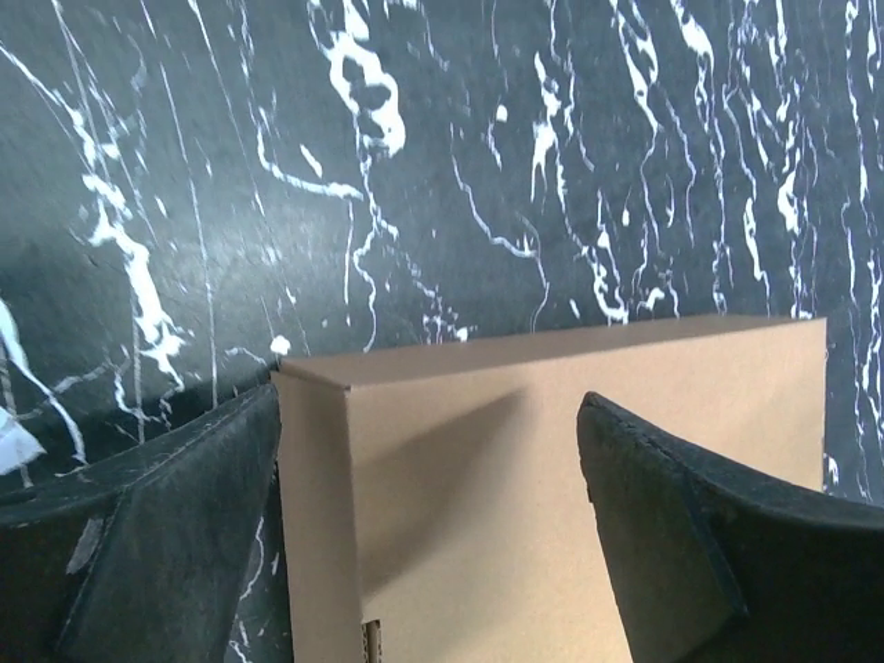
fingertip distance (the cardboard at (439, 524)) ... 33 mm.
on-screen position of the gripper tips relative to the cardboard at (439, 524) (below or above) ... Above.
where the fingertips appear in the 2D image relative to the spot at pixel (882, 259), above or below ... Below.
